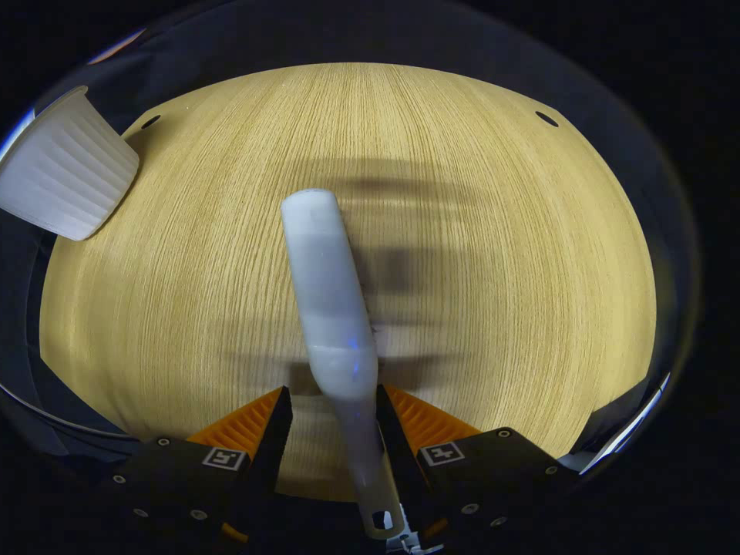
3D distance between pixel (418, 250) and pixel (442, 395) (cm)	13
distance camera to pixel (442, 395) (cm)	16
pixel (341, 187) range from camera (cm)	20
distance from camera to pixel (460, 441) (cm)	7
